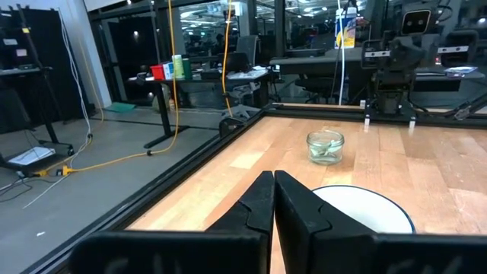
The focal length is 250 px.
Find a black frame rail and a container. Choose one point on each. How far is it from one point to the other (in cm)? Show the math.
Black frame rail: pixel (116, 221), depth ≈ 34.6 cm
Container: pixel (325, 141), depth ≈ 48.3 cm
Difference across the image ≈ 35.8 cm
Depth difference = 48.3 - 34.6 = 13.7 cm
Straight-line distance = sqrt(difference across the image^2 + depth difference^2) = sqrt(35.8^2 + 13.7^2) = 38.3 cm
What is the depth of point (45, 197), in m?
2.110
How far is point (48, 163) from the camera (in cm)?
278.0
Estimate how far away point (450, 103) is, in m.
0.924
